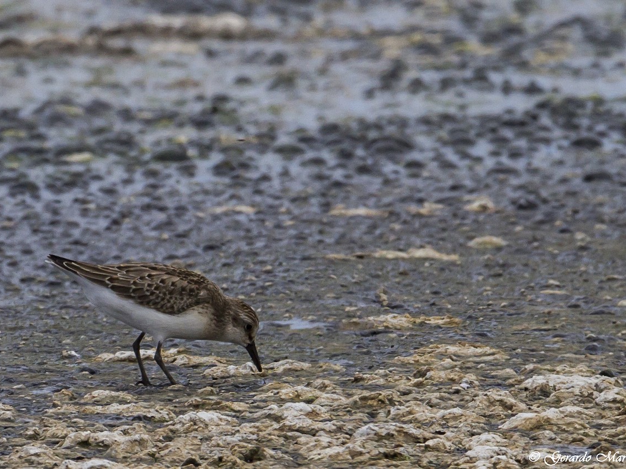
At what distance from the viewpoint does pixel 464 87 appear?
670 inches

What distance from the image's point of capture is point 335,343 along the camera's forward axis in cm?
826

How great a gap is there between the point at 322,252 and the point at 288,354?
2.62 meters

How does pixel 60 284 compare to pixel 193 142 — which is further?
pixel 193 142

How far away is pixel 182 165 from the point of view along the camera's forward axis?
13368 mm

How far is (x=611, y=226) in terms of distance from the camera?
11.3m

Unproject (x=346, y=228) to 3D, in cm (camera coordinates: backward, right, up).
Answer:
(-1137, 37, 6)

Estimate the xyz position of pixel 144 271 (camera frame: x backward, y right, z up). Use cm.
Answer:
(-793, -131, -28)

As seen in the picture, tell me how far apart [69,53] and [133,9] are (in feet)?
12.3

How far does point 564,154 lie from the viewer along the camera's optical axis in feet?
45.8

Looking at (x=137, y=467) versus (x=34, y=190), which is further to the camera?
(x=34, y=190)

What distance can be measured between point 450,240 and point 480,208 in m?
1.09

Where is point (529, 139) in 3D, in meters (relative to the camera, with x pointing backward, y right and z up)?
(-14.40, 3.05, 1.34)

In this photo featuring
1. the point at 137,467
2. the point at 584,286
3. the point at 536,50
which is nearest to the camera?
the point at 137,467

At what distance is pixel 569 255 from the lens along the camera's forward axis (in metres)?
10.4

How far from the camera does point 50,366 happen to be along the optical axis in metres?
7.67

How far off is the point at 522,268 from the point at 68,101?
27.8 ft

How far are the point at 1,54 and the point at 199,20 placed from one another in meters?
4.31

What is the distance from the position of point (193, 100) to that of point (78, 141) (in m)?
2.90

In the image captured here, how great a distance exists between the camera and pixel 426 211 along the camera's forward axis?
39.0 feet

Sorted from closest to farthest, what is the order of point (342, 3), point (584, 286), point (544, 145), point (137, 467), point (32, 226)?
point (137, 467), point (584, 286), point (32, 226), point (544, 145), point (342, 3)

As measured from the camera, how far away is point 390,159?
545 inches

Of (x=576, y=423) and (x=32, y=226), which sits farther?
(x=32, y=226)
